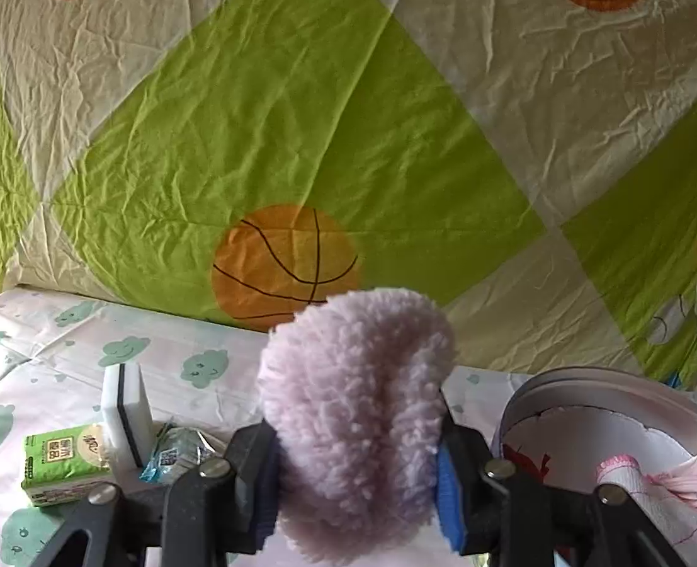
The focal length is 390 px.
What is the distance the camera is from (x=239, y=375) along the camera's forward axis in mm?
345

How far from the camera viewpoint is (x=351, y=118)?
0.305 m

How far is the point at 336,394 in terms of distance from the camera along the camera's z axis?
9.2 centimetres

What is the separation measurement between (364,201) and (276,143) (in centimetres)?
9.3

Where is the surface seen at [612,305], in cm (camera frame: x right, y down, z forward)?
(30.4, 2.3, 36.9)

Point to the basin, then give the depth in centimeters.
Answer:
(570,385), 29.5 centimeters

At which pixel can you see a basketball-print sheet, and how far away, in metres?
(306, 89), 0.299 metres

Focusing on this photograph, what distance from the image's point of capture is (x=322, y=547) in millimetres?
80

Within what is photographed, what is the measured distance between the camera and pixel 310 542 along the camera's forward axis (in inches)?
3.16

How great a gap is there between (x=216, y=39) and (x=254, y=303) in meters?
0.264

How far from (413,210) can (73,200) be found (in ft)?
1.225

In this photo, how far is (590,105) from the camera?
0.919ft

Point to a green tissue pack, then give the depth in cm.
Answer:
[63,464], 16.9 cm

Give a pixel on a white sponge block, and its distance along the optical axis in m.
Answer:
(126, 414), 0.198 m

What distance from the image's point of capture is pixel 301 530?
0.263 feet

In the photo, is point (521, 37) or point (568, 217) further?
point (568, 217)

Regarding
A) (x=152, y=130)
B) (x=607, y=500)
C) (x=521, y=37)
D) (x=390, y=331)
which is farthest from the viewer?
(x=152, y=130)

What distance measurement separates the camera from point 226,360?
364 millimetres

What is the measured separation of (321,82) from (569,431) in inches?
14.78

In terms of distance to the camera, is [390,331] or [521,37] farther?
[521,37]

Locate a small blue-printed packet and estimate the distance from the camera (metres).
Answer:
(174, 455), 0.193 metres

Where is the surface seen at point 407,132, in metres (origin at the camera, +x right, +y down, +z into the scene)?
(0.049, -0.128, 0.305)
